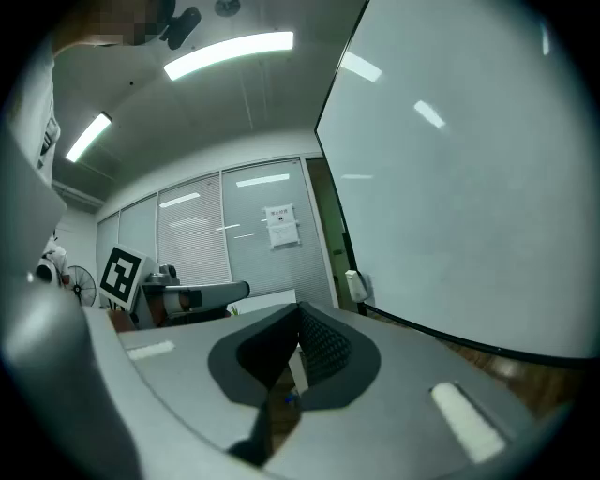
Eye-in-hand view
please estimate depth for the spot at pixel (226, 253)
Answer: about 1.500 m
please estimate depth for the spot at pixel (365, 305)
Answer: about 0.527 m
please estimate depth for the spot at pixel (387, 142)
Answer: about 0.291 m
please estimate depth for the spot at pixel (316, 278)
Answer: about 1.543 m
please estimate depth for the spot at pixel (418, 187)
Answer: about 0.248 m
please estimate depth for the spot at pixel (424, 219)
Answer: about 0.253 m
